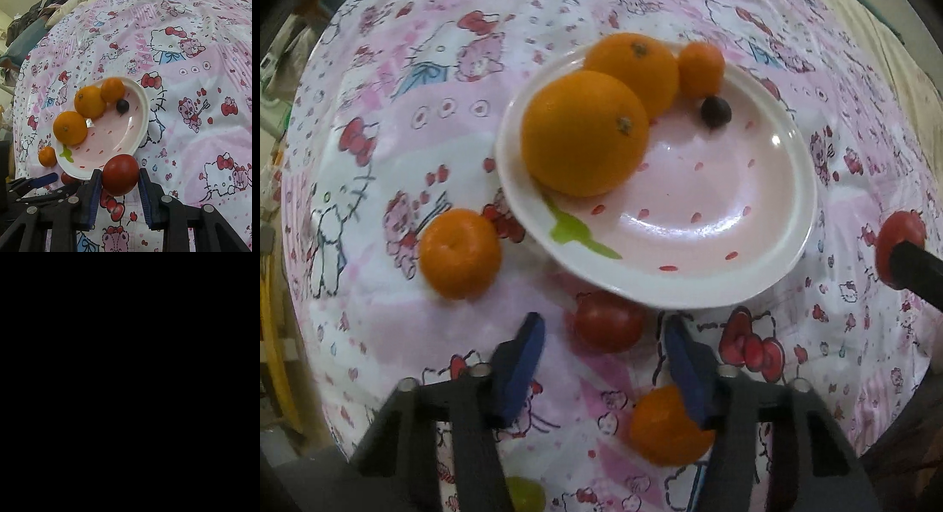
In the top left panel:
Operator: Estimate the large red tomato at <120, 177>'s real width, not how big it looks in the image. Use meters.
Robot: 0.029 m
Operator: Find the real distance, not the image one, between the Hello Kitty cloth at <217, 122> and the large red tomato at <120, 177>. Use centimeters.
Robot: 16.3 cm
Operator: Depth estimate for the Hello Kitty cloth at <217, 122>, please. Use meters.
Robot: 0.168 m
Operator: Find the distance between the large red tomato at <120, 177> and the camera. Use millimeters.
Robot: 105 mm
